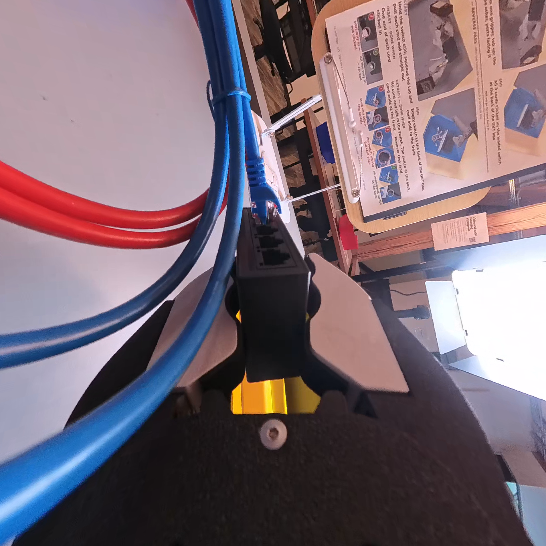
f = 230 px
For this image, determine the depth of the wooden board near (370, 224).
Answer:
399 mm.
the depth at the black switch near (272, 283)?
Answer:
80 mm.
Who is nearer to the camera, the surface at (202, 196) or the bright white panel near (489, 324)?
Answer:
The surface at (202, 196).
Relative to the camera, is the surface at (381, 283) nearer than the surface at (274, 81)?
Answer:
Yes.
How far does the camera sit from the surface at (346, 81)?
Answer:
341 mm.
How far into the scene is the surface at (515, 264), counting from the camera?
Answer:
431 mm.
